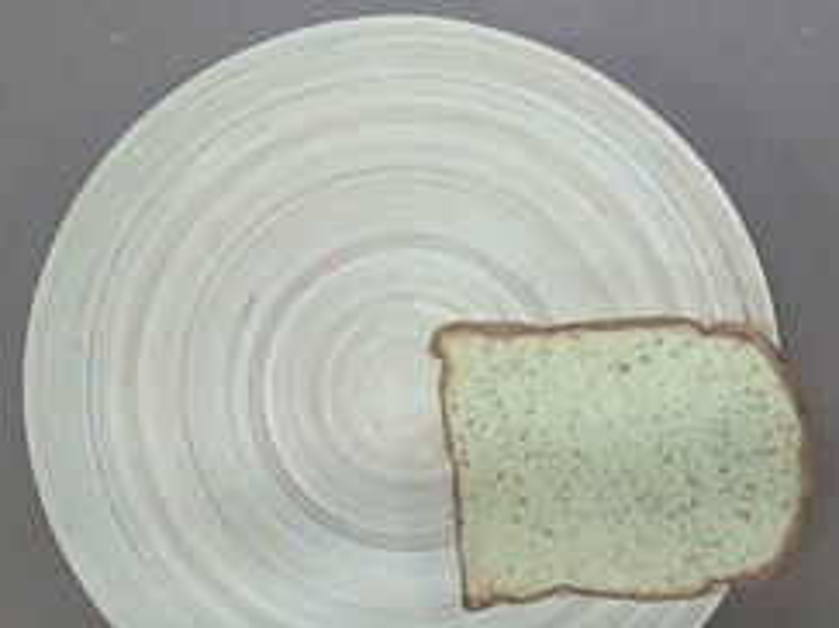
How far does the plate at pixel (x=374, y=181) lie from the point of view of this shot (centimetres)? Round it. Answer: 54 centimetres
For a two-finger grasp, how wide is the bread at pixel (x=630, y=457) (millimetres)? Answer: 139 millimetres
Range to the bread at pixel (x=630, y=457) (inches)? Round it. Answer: 20 inches
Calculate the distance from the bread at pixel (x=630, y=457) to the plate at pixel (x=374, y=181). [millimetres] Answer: 150 millimetres
